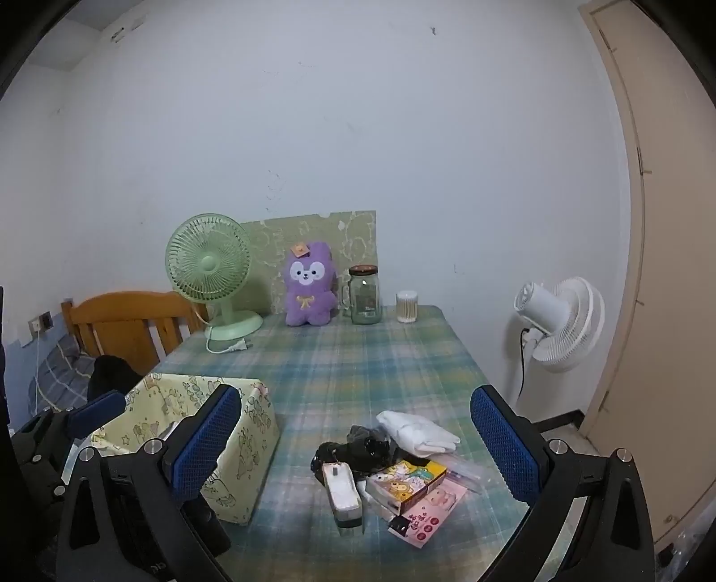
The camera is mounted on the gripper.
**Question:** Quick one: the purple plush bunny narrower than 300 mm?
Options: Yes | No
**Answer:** Yes

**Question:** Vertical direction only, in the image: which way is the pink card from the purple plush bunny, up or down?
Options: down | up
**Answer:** down

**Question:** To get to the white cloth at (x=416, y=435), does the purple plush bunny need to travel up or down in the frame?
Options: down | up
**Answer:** down

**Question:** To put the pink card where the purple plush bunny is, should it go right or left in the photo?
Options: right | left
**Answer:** left

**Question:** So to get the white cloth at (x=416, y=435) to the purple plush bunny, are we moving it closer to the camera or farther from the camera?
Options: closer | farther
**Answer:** farther

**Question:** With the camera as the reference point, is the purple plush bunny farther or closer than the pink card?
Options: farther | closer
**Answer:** farther

